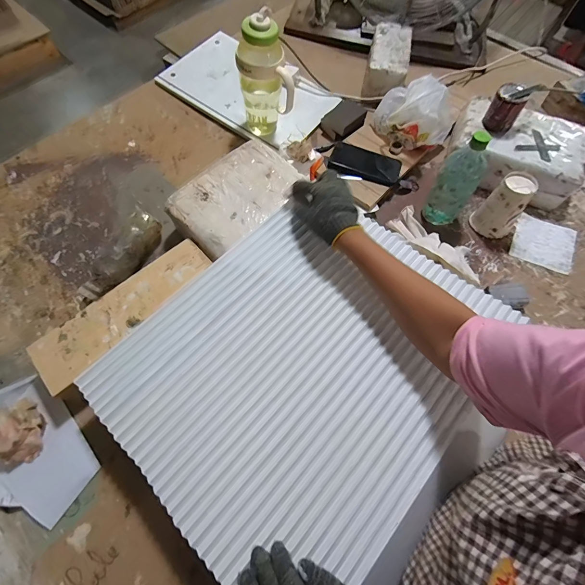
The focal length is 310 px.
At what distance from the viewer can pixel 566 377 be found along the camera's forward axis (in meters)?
0.25

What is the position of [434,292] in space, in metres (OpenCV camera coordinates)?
(0.197, 0.000, 0.433)

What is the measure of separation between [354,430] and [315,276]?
0.26 meters

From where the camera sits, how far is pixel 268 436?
0.43 metres

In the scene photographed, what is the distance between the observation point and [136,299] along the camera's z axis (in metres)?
0.57

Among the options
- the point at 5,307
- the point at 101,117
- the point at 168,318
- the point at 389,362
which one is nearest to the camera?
the point at 389,362

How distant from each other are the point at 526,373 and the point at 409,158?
24.85 inches

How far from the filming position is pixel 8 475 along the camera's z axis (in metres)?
0.51

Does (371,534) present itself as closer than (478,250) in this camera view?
Yes

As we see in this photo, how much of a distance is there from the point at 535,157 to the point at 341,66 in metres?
0.65

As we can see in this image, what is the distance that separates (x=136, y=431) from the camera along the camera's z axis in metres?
0.45

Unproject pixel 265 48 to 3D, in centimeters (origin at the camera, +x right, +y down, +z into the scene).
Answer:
(-5.7, -50.9, 64.9)

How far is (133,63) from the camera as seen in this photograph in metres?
2.08

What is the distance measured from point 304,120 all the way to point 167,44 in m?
1.90

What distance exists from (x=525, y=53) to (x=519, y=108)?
1.895 ft

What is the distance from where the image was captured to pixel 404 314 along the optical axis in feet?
1.45

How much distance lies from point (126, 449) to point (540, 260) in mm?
849

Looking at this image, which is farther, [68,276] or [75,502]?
[68,276]

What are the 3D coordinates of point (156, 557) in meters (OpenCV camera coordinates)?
(-0.204, 0.399, 0.468)

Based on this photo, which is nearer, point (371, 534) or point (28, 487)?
point (371, 534)

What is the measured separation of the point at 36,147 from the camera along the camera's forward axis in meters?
0.77

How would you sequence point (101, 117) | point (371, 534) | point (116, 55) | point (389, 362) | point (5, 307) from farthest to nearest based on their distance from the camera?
point (116, 55) → point (101, 117) → point (5, 307) → point (389, 362) → point (371, 534)

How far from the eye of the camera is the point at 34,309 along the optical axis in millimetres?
634
